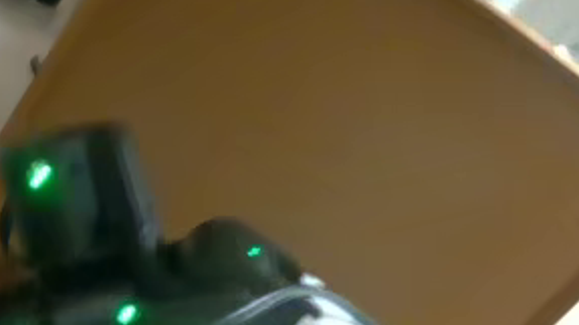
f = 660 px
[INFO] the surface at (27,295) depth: 33 cm
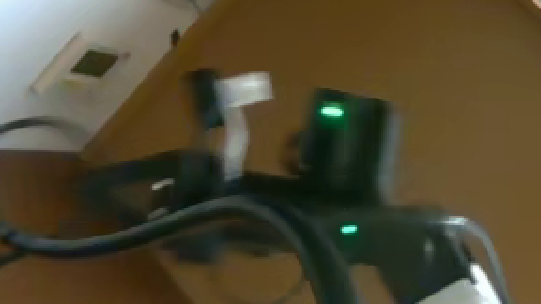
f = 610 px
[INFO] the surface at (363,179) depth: 44 cm
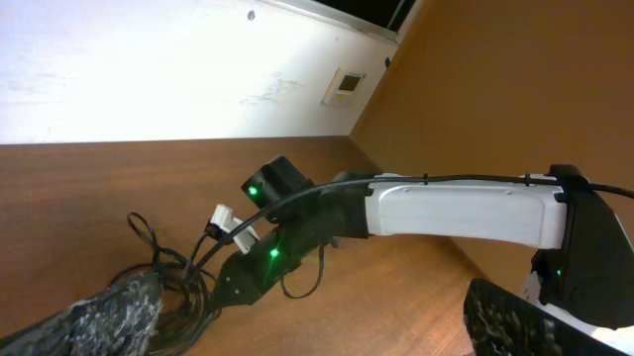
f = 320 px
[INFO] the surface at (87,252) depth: 50 cm
